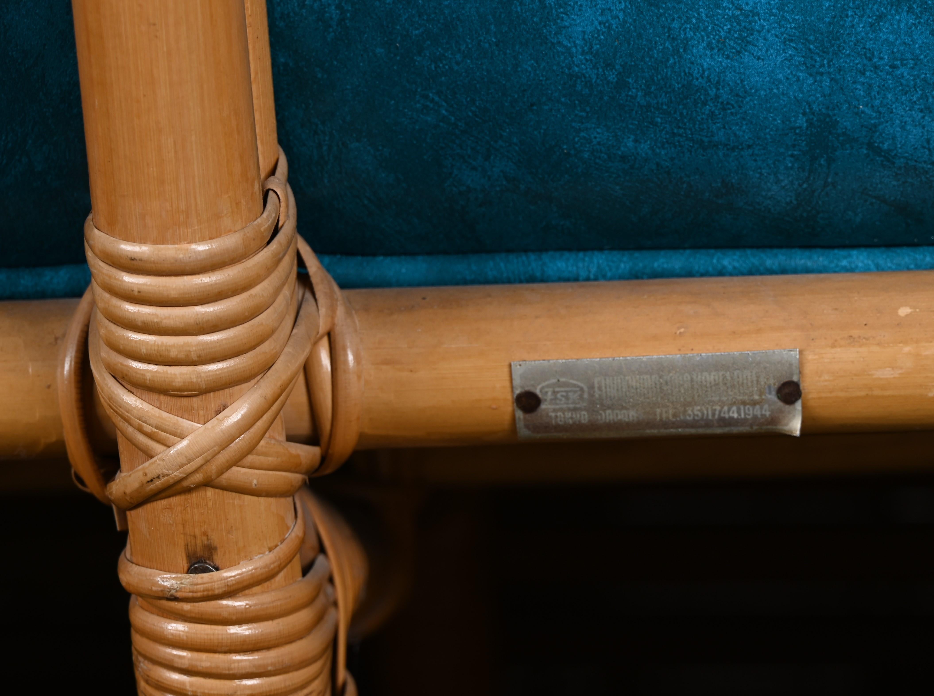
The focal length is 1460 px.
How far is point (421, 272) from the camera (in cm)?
31.8
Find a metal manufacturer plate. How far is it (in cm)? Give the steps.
Pixel: (658, 394)
Edges: (515, 400), (800, 391)
Size in the image = √((800 - 515)² + (400 - 391)²) = 285 px
Actual size ≈ 5.5 cm
Distance from the camera = focal length · actual size / size in the image = 1460 · 5.5 / 285 = 28.2 cm
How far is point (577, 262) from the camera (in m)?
0.32
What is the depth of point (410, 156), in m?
0.31
